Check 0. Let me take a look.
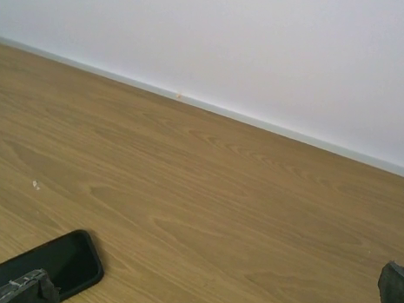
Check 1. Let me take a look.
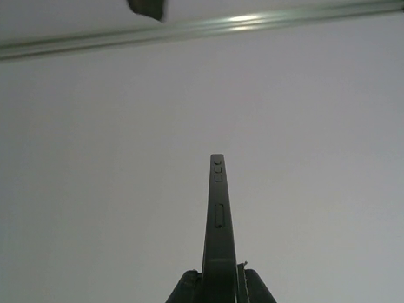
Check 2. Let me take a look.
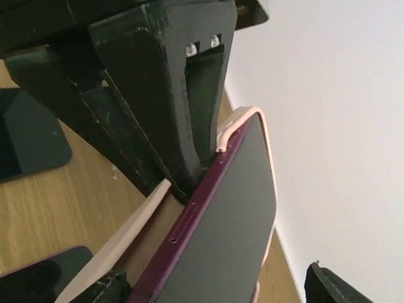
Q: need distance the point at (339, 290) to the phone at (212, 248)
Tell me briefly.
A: Approximately 0.04 metres.
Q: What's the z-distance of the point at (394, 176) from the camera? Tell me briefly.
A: Somewhere near 0.44 metres.
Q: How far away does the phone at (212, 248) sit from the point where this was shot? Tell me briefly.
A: Looks like 0.11 metres.
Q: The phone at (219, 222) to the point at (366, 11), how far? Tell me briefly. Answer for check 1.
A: They're about 0.84 metres apart.
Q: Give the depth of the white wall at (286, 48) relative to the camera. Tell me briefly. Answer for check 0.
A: Around 0.48 metres.
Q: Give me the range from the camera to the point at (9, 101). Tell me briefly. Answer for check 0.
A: The depth is 0.64 metres.
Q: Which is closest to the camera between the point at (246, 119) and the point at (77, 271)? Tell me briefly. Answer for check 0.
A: It looks like the point at (77, 271) is nearer.
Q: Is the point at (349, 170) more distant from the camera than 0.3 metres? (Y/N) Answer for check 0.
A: Y
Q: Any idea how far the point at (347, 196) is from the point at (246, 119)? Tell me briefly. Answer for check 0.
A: About 0.22 metres.
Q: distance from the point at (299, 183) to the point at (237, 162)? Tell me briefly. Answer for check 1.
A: The distance is about 0.12 metres.
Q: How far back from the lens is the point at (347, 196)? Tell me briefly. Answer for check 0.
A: 0.44 metres, roughly.
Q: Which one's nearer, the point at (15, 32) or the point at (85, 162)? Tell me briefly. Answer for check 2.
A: The point at (15, 32), it seems.
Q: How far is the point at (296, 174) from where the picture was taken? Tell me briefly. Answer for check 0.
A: About 0.48 metres from the camera.
